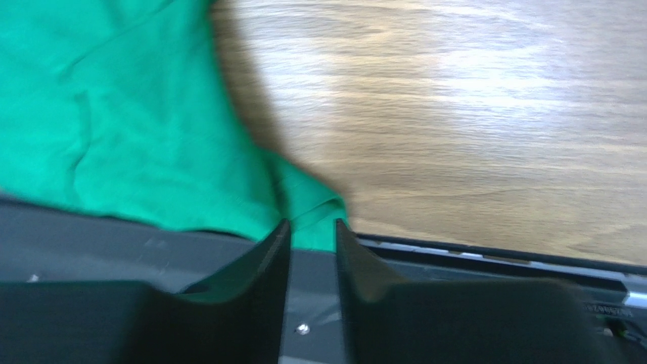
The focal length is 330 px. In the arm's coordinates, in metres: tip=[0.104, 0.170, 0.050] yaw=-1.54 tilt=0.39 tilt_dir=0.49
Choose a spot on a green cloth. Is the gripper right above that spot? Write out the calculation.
Green cloth: at (127, 145)
Where the gripper would land: (328, 185)
Error right in the picture: about -0.117 m
Error up in the picture: about 0.018 m
Picture right, in the arm's axes = (cos(yaw), sin(yaw)) = (cos(-1.54), sin(-1.54)) = (0.031, -1.000)
Picture up, in the arm's axes = (-sin(yaw), cos(yaw)) = (1.000, 0.031)
Move = error right * picture right + error up * picture up = -0.117 * (0.031, -1.000) + 0.018 * (1.000, 0.031) = (0.014, 0.118) m
Goal = tip + move = (0.104, 0.170) + (0.014, 0.118) = (0.118, 0.288) m
Distance to move = sqrt(0.014^2 + 0.118^2) = 0.119 m
Lined up (within 0.02 m)? 0.119 >= 0.02, so no
